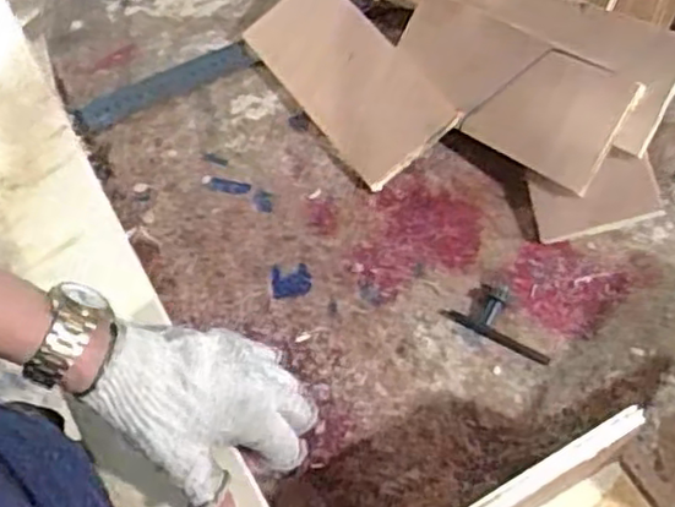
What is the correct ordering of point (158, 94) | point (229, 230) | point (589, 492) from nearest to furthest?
point (589, 492) → point (229, 230) → point (158, 94)

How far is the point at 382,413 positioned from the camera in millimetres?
549

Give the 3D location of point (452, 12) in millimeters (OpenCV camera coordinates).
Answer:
(89, -187, 642)

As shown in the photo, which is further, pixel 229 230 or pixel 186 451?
pixel 229 230

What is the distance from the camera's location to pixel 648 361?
549 mm

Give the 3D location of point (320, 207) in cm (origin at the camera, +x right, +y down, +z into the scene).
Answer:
(-1.3, -3.5, 63.1)

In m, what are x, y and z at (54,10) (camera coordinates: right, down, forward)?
(-0.254, -0.218, 0.751)

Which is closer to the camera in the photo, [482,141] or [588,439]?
[588,439]

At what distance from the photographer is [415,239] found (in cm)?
61.0

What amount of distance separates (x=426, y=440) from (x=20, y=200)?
0.350 meters

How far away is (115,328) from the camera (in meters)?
0.471

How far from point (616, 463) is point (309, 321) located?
0.733 feet

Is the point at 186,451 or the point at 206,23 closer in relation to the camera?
the point at 186,451

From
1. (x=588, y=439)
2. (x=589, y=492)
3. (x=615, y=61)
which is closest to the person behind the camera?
(x=588, y=439)

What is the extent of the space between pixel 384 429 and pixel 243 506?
0.107 m

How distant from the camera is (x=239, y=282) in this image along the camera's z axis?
607mm

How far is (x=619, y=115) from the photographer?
564mm

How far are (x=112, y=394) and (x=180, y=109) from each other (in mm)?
301

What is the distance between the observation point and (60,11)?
2.460ft

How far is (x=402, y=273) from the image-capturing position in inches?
23.59

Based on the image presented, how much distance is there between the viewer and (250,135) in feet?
2.190

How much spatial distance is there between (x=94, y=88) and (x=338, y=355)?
31.9 cm

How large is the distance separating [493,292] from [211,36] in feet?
1.097
